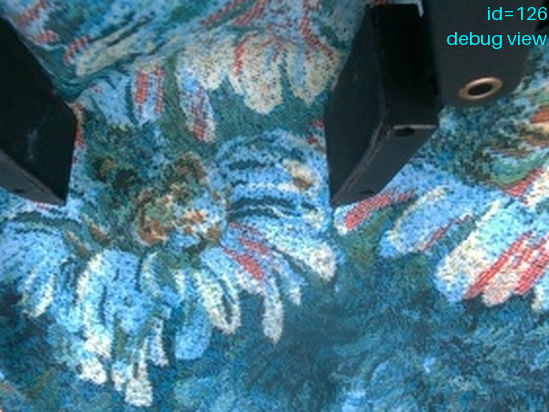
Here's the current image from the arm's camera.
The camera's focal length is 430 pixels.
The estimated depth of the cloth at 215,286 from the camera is 12.3 cm.
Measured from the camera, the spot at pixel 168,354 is 13.5 cm away.
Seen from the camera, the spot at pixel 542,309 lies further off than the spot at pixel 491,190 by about 2.1 cm.
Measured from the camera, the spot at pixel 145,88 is 9.2 cm away.
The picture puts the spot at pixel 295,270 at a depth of 11.9 cm.
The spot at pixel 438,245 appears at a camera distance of 11.4 cm.
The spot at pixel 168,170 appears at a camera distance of 10.3 cm.
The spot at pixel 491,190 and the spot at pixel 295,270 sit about 5.2 cm from each other.
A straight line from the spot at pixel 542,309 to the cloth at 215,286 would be 9.2 cm long.
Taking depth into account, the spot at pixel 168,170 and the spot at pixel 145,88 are 2.1 cm apart.
